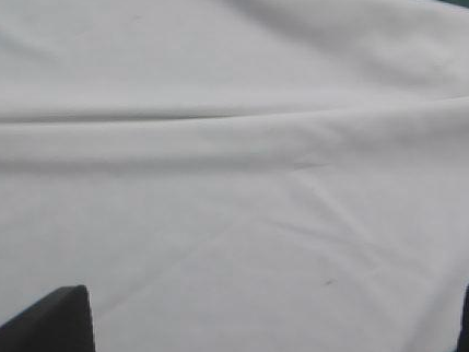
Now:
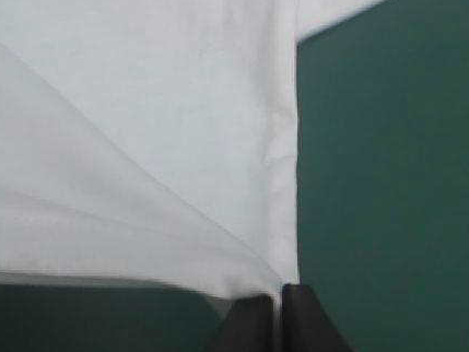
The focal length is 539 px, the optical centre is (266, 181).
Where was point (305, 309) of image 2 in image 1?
on the gripper
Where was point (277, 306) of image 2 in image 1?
on the gripper
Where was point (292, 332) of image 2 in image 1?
on the gripper
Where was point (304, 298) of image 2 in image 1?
on the gripper
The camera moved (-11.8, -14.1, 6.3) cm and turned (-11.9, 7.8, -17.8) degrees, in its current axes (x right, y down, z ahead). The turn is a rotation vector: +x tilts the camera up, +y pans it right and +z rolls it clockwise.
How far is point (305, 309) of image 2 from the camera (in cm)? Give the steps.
Match in image 1: it moves with the camera, so can't triangulate
Depth by eye ≈ 10.4 cm
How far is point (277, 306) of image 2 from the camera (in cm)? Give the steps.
Match in image 1: it moves with the camera, so can't triangulate
Depth by eye ≈ 10.9 cm
